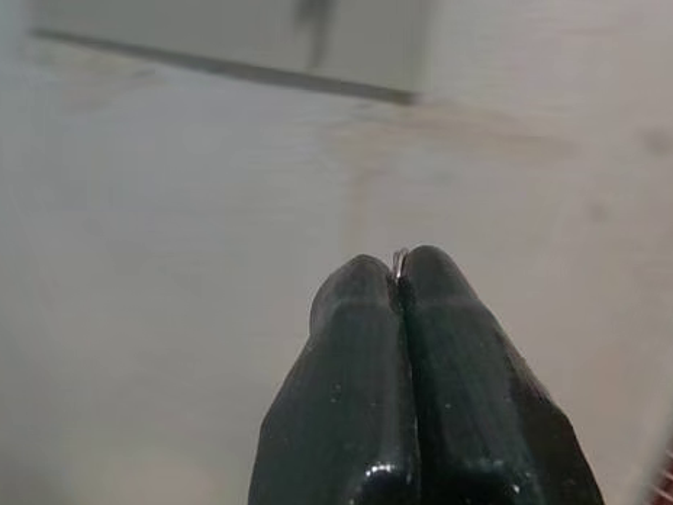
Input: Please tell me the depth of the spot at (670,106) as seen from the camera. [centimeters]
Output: Approx. 38.7 cm
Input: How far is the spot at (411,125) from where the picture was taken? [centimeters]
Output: Approx. 41.3 cm
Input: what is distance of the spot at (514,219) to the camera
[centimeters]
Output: Approx. 43.2 cm
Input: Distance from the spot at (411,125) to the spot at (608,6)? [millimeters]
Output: Approx. 143 mm
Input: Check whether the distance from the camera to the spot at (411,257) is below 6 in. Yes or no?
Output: Yes
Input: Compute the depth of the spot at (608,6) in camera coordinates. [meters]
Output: Approx. 0.367 m
